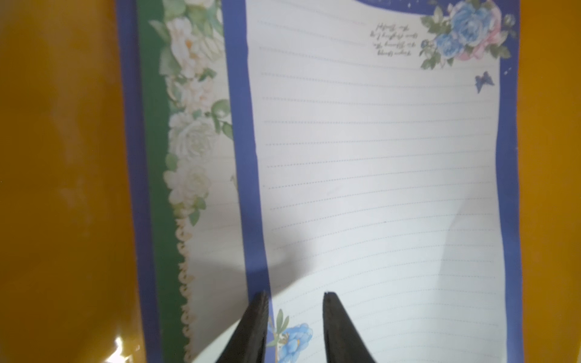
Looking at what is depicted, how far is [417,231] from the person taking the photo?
11.9 cm

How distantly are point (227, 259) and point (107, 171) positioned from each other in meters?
0.052

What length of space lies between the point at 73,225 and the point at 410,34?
16.1 cm

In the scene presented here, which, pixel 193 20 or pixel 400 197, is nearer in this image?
pixel 193 20

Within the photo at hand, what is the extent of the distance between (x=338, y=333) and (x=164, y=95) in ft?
0.323

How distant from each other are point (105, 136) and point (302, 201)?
0.077 m

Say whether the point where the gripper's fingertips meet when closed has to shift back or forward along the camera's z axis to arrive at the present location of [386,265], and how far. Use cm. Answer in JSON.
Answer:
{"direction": "forward", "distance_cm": 2.2}

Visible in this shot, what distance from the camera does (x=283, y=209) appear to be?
9.4 centimetres

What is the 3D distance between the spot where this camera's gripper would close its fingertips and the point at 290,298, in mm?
4

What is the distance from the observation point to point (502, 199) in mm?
113

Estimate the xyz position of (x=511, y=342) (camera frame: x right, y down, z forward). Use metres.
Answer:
(0.127, 0.086, 0.118)

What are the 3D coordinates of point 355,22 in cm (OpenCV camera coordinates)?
(2.9, -7.2, 9.6)

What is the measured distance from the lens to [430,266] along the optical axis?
12.3 cm

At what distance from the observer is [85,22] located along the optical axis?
0.064 m

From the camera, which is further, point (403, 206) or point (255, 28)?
point (403, 206)

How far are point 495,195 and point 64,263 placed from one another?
0.194 metres

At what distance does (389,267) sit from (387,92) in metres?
0.091

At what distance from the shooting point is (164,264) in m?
0.079

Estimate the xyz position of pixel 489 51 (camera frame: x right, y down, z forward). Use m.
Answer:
(0.105, -0.067, 0.109)

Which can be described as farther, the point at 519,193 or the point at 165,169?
the point at 519,193

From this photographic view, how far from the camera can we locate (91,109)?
66 millimetres

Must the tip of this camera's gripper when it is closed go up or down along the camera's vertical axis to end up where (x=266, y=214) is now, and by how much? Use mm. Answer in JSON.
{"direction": "up", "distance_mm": 38}

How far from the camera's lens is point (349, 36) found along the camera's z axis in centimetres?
9.6

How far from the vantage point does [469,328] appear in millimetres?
124

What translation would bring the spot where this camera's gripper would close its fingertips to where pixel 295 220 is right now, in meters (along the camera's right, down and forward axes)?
(0.001, -0.035, 0.002)
